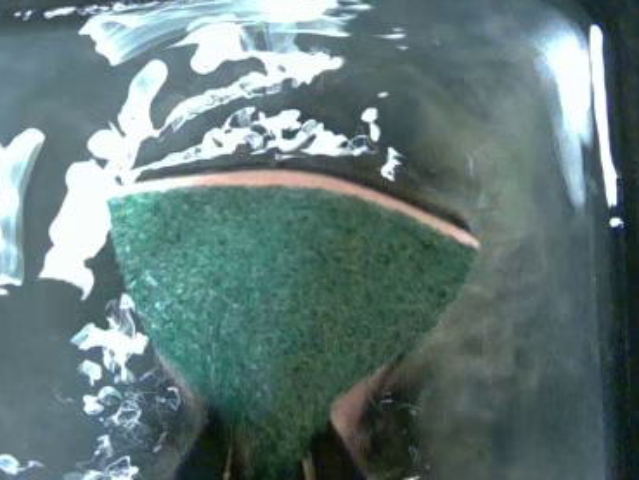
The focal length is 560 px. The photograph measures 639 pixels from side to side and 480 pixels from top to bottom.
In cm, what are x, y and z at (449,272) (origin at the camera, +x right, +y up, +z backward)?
(2.0, -0.5, -9.0)

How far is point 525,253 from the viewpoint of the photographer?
0.347 ft

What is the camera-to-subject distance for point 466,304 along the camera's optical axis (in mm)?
106

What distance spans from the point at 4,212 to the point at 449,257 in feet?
0.266

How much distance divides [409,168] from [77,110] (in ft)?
0.205

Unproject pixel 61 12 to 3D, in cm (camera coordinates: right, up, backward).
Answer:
(-4.7, 4.2, -9.7)

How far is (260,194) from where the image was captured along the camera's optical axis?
0.278 ft

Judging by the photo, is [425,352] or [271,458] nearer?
[271,458]

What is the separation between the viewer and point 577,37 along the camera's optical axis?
0.330 ft

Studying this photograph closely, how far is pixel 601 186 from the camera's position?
103mm

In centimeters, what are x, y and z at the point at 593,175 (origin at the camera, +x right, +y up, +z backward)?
(4.8, 1.1, -10.3)

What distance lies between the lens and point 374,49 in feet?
0.332

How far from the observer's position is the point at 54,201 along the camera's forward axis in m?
0.102

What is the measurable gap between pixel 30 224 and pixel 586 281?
10.3cm

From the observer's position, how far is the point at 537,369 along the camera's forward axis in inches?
4.24

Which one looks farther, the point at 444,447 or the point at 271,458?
the point at 444,447

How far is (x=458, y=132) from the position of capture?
4.07 inches

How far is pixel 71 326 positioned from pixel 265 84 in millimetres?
59

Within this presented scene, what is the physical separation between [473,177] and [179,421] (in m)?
0.071

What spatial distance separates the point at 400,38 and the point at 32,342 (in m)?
0.089

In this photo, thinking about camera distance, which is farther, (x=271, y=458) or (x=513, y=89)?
(x=513, y=89)
